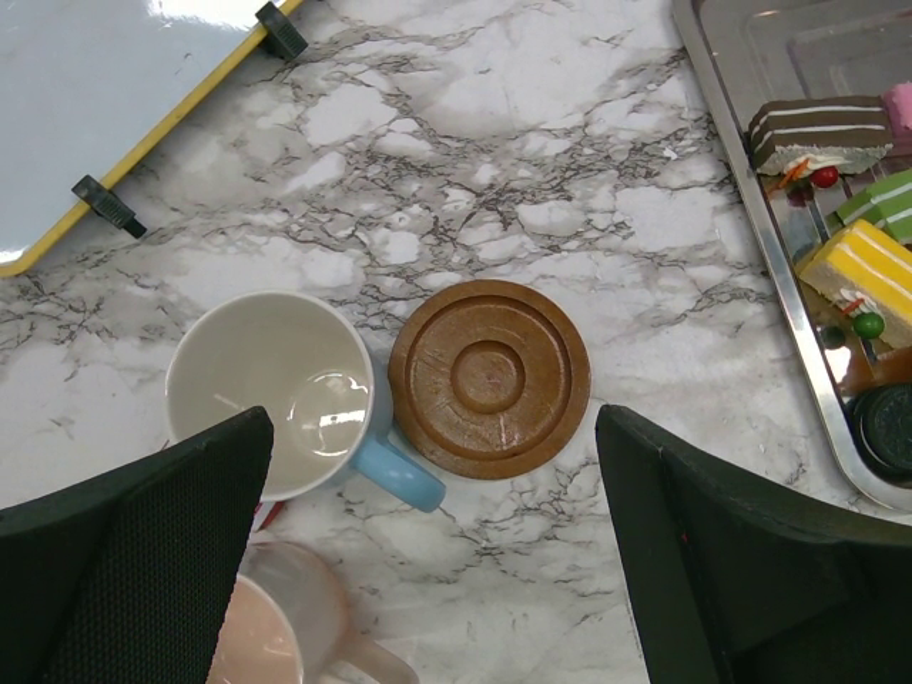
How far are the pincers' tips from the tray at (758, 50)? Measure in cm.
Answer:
approx. 34.4 cm
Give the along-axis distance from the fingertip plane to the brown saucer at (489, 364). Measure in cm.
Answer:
approx. 11.0 cm
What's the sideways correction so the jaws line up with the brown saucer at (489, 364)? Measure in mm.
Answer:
right by 24 mm
